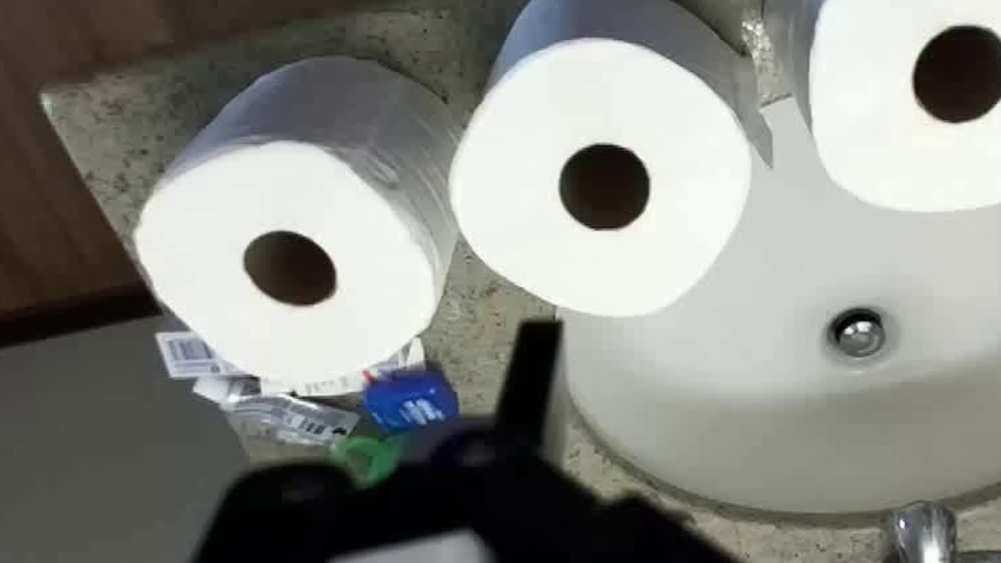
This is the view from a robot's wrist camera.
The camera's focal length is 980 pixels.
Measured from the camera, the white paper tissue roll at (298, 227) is 44.3 centimeters away.
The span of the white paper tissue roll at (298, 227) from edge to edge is 16.8 centimeters.
